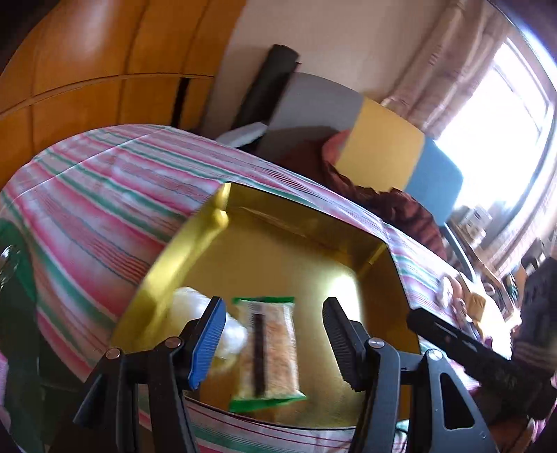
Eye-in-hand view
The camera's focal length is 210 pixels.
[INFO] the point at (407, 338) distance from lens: 195 millimeters
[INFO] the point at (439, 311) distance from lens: 327 millimeters
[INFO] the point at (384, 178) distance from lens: 924 millimeters
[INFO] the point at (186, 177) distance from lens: 361 millimeters
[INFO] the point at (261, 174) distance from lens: 456 millimeters
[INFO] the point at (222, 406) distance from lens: 135 millimeters
